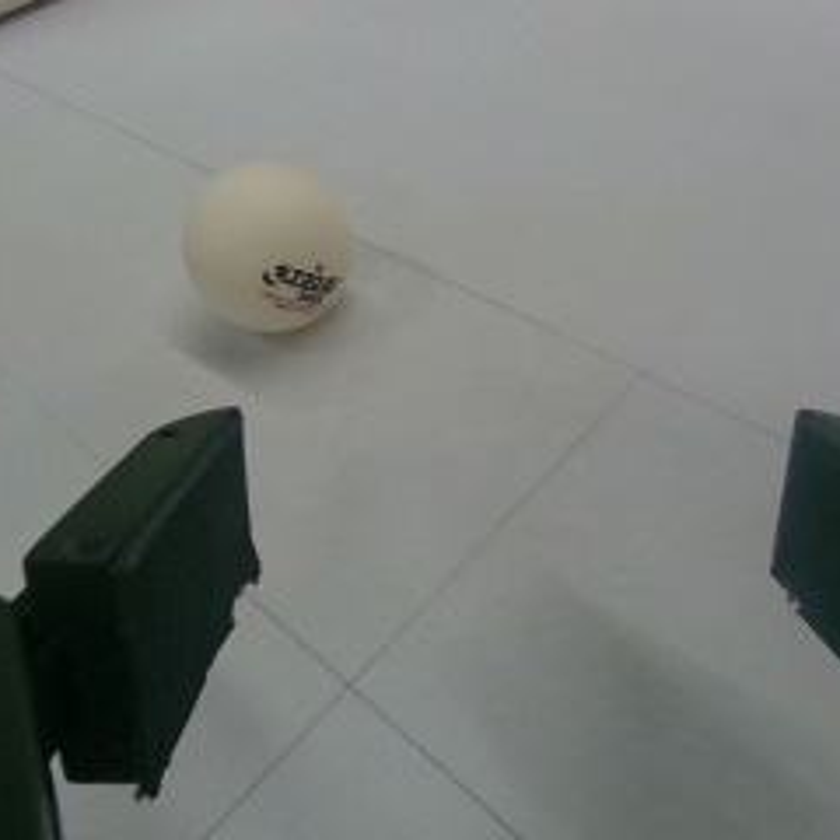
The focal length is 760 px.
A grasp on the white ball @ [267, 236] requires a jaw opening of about 36 millimetres.
